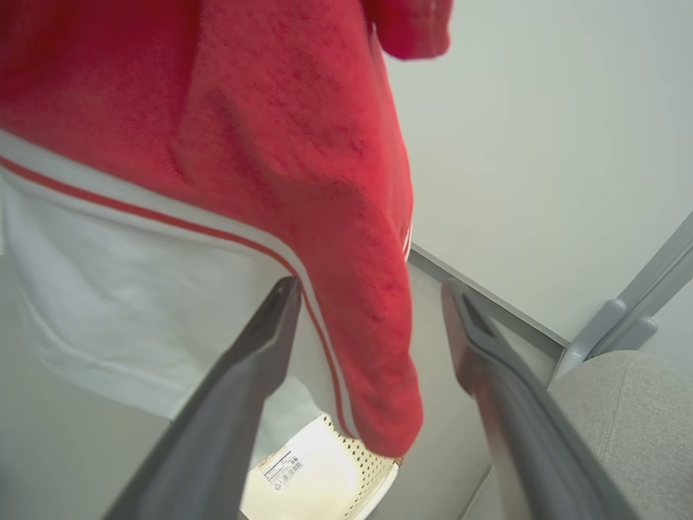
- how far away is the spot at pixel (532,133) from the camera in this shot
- 0.722 m
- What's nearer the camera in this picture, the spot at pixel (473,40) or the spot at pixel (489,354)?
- the spot at pixel (489,354)
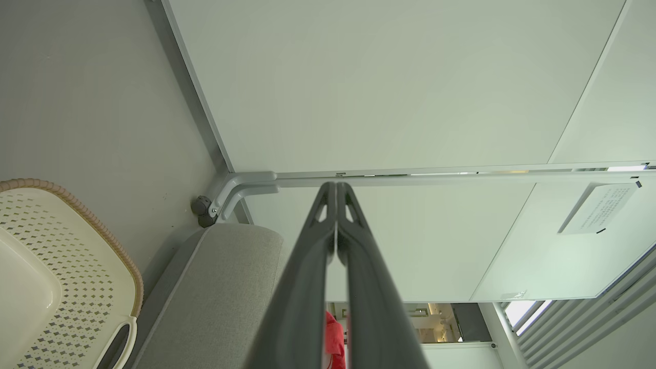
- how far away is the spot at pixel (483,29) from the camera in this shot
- 0.613 m
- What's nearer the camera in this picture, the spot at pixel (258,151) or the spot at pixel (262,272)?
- the spot at pixel (262,272)
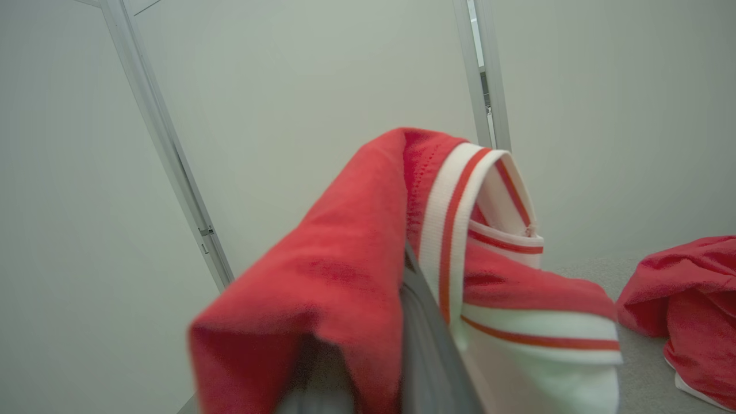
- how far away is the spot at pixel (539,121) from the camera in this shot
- 0.720 m
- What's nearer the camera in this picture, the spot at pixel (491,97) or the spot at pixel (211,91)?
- the spot at pixel (491,97)
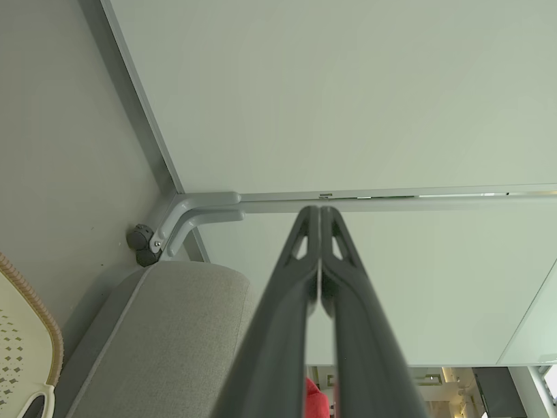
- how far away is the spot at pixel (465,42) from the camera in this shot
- 0.621 m
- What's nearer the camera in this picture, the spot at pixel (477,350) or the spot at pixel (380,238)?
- the spot at pixel (380,238)
